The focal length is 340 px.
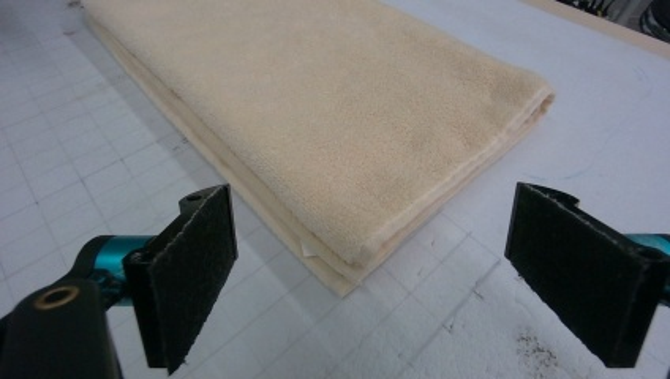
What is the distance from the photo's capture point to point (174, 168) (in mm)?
207

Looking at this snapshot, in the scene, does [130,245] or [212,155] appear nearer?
[130,245]

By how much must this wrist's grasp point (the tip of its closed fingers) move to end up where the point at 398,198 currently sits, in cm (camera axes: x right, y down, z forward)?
(2.2, -0.2, 5.1)

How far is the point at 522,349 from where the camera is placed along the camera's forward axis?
0.490ft

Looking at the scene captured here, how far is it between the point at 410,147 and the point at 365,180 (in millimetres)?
36

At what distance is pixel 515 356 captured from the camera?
14.8cm

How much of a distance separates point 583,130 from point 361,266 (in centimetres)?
19.3

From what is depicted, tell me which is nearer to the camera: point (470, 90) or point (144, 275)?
point (144, 275)

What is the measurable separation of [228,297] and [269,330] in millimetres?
26

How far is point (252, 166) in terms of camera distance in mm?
178

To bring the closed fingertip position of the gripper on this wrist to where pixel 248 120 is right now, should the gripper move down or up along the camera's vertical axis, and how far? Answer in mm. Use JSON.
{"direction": "up", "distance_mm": 44}

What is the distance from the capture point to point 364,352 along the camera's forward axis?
14.7 centimetres

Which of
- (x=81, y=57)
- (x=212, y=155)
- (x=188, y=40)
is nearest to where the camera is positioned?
(x=212, y=155)

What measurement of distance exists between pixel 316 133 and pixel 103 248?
130 millimetres

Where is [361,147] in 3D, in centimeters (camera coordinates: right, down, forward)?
(1.4, -2.2, 18.4)

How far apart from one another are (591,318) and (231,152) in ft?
0.574

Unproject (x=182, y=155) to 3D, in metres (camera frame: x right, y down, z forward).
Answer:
(-0.094, -0.021, 0.212)

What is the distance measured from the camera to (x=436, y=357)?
0.147 meters

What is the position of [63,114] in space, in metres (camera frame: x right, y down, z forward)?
(-0.186, -0.051, 0.235)

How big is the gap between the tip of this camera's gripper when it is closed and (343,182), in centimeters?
5.6

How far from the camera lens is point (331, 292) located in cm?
16.2

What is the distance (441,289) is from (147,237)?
13.5 centimetres

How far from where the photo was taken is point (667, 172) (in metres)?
0.211

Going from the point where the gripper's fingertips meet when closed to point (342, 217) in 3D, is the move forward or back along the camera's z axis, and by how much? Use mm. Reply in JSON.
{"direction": "forward", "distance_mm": 40}

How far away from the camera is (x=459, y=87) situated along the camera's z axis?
21.9 cm

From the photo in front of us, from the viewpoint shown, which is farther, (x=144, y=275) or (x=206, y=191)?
(x=206, y=191)

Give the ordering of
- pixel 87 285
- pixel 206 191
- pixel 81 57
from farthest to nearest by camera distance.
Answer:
1. pixel 81 57
2. pixel 206 191
3. pixel 87 285
